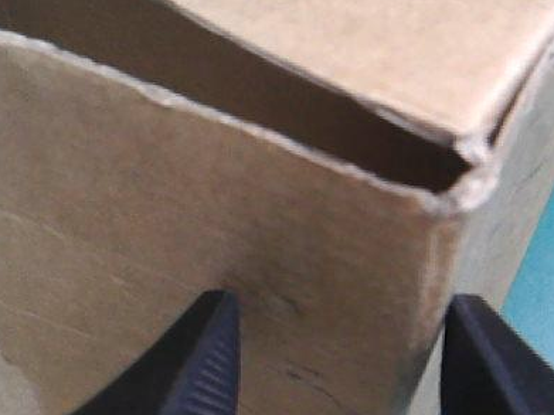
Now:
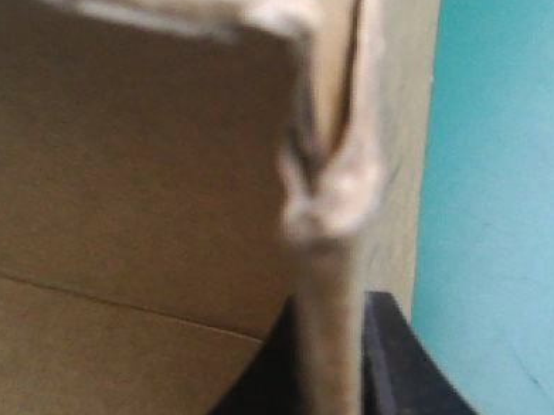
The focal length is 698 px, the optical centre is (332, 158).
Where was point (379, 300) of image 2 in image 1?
on the gripper
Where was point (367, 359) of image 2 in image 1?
on the gripper
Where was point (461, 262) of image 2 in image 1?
out of view
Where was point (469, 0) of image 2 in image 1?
out of view
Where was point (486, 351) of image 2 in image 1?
out of view
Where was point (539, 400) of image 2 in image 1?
out of view
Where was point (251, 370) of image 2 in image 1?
on the gripper
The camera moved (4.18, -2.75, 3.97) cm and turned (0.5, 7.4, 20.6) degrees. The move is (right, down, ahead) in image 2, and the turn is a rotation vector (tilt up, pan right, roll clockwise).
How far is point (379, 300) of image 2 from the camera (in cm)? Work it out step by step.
Match in image 1: it moves with the camera, so can't triangulate
Estimated depth: about 11.4 cm
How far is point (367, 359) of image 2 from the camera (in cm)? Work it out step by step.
Match in image 1: it moves with the camera, so can't triangulate
Estimated depth: about 9.5 cm
